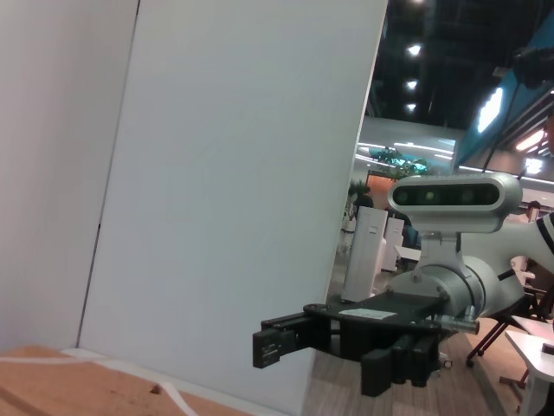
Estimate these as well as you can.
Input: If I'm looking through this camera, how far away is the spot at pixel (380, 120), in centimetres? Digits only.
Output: 424.0
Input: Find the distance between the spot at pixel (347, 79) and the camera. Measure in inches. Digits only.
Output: 28.0
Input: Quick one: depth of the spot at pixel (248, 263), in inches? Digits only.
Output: 29.8
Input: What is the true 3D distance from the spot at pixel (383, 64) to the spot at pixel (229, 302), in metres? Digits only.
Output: 3.868
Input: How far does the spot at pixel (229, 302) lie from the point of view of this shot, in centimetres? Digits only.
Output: 76.5
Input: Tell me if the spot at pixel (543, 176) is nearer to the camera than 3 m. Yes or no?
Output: no
